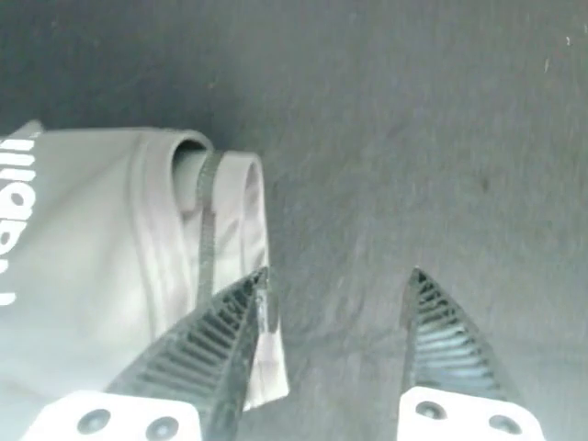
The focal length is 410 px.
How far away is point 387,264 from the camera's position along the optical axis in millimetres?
217

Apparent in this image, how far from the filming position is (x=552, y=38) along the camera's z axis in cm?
21.0

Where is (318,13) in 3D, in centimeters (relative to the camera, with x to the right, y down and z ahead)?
(0.6, -10.0, 20.0)

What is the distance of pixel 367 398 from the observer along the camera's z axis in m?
0.23

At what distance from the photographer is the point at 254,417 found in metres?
0.22

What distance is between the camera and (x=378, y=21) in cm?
20.3

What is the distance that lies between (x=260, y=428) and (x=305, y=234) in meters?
0.11

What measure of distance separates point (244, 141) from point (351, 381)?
0.457 ft

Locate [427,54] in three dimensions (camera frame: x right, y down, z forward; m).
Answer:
(0.060, -0.083, 0.206)

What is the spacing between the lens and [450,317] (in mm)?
107

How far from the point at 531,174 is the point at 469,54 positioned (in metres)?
0.07

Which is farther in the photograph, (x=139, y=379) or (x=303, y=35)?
(x=303, y=35)

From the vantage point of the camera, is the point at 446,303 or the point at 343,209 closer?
the point at 446,303

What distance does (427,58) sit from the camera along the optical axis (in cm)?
20.7

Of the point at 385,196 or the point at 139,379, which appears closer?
the point at 139,379

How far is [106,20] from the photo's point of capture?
0.632ft

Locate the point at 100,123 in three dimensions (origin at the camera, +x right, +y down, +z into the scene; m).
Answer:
(-0.098, -0.046, 0.198)

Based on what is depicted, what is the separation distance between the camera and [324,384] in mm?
224

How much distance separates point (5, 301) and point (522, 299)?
236mm

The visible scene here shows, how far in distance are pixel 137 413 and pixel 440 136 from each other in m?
0.19

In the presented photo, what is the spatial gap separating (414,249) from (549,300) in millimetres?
80
